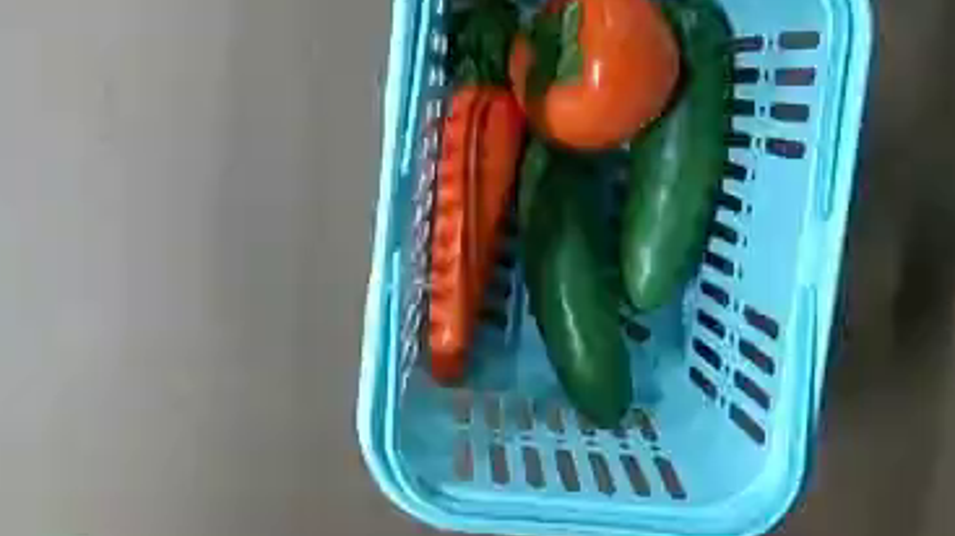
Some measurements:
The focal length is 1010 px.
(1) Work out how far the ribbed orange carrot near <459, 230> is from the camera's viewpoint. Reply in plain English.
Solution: The camera's distance to the ribbed orange carrot near <459, 230> comes out to 54 centimetres.
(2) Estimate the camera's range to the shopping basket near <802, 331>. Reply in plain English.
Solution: From the lens, the shopping basket near <802, 331> is about 44 centimetres away.
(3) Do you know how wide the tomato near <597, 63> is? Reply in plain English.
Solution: The span of the tomato near <597, 63> from edge to edge is 9 centimetres.
